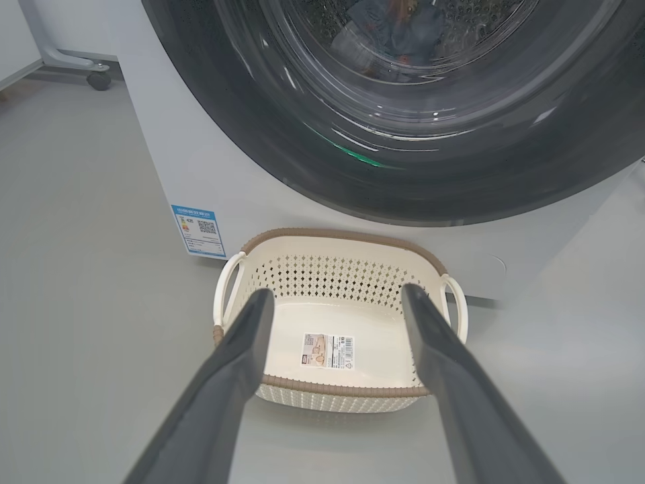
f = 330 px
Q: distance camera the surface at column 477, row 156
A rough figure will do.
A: 0.33 metres.
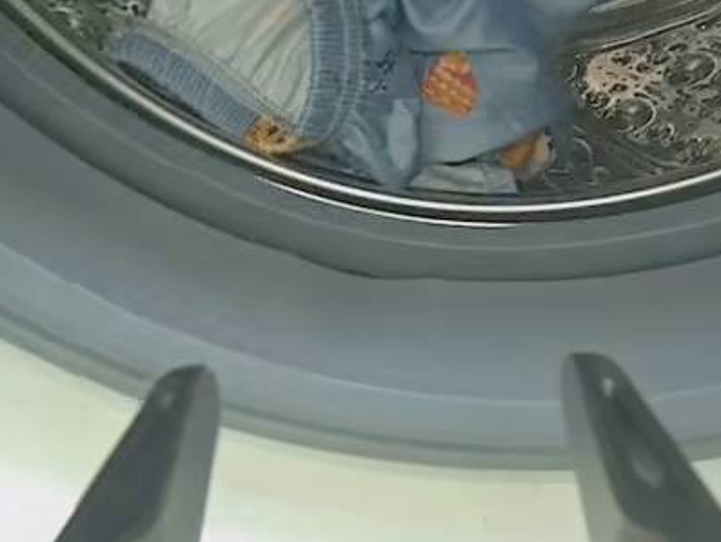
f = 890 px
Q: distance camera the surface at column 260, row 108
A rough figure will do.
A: 0.25 metres.
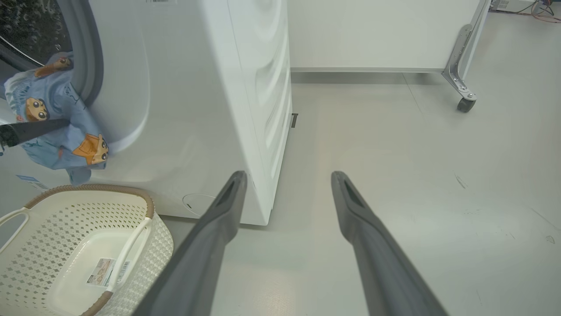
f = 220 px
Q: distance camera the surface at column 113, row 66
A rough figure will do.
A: 0.24 metres.
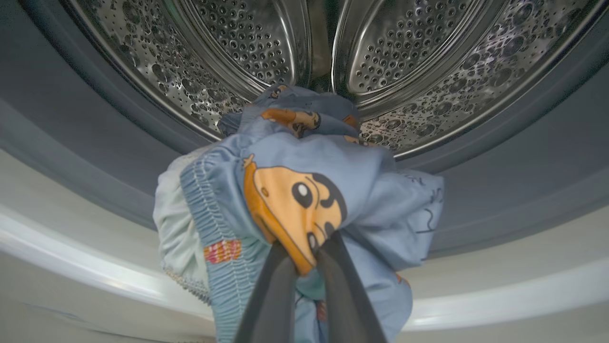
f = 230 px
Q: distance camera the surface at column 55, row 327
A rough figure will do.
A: 0.18 metres.
